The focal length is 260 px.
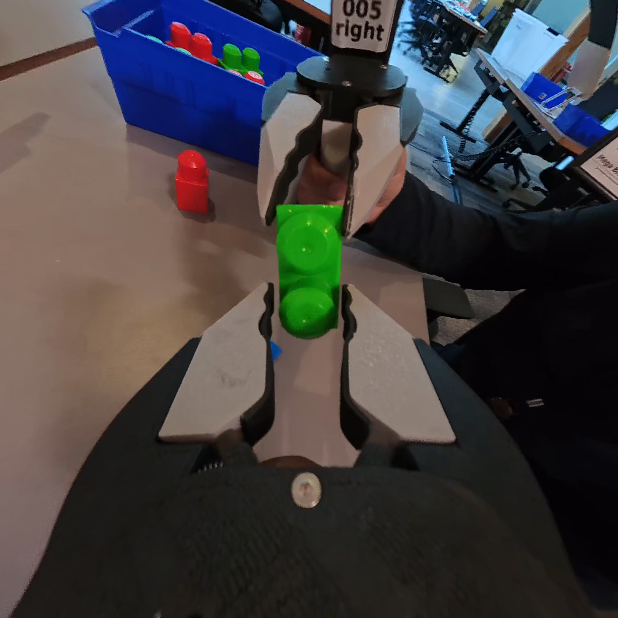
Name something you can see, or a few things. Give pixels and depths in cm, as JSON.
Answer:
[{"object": "two-stud green block", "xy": [307, 267], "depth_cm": 11.1}, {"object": "grey counter", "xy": [83, 301], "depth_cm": 21.4}]

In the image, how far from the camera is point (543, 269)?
0.359 metres

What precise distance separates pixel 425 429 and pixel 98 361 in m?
0.229

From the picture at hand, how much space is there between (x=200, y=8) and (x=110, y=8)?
16.2 centimetres

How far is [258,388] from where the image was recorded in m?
0.075

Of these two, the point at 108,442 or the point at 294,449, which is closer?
the point at 108,442

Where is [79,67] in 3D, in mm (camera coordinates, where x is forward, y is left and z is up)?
(370, 328, 345)

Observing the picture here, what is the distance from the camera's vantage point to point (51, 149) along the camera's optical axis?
0.281m

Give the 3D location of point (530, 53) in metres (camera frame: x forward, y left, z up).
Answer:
(2.385, -2.035, 2.352)

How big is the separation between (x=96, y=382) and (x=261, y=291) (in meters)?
0.161

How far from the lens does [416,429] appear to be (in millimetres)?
65

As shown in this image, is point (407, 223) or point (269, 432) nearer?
point (269, 432)

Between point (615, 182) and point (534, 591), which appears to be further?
point (615, 182)

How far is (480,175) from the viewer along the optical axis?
265.0 cm

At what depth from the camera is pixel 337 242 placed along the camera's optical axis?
113 millimetres

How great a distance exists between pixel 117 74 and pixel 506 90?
3.257m

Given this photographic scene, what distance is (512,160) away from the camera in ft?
9.363

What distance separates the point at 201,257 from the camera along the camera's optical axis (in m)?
0.273
